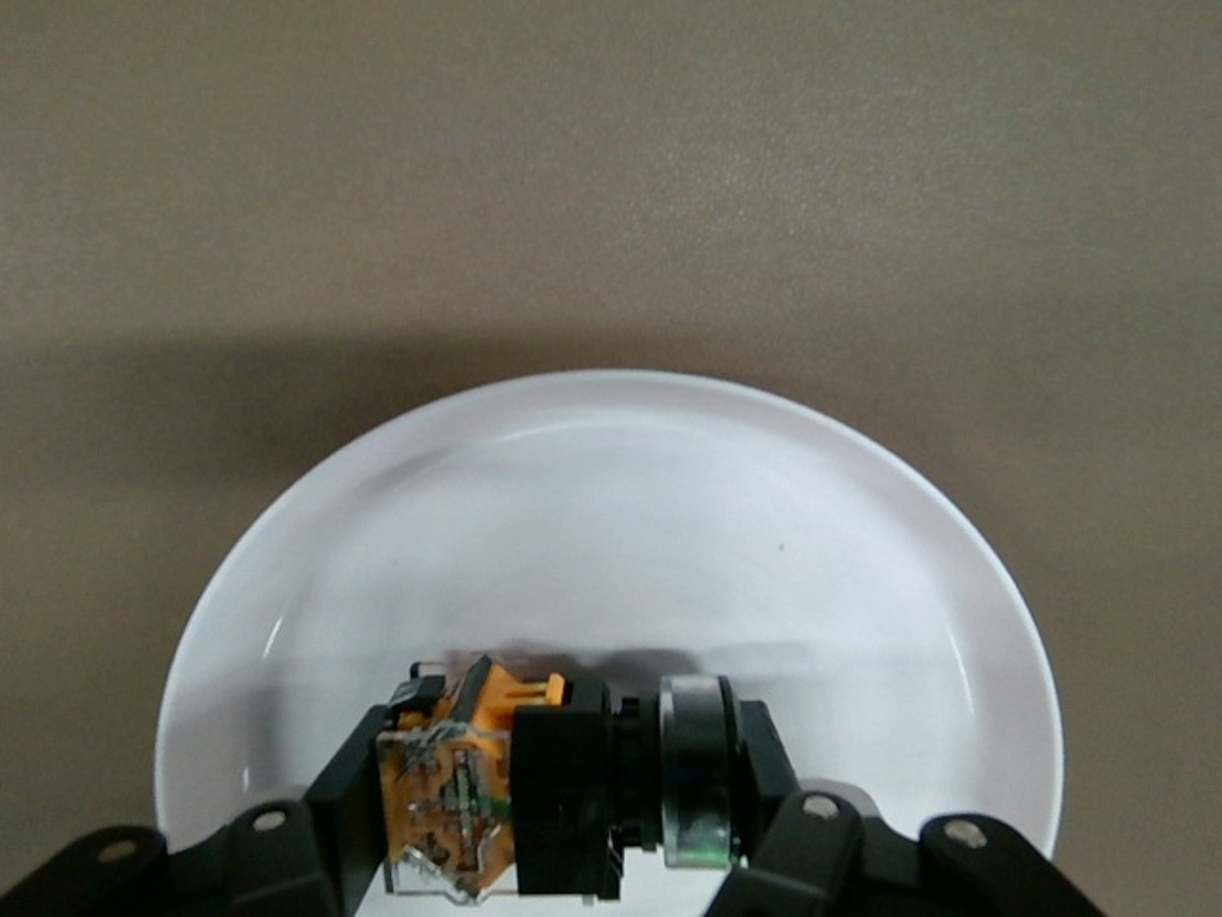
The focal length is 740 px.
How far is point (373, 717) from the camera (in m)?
0.146
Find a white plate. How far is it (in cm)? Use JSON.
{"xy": [631, 526], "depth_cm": 14.9}
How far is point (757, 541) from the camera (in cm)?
15.0
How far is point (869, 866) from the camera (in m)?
0.102
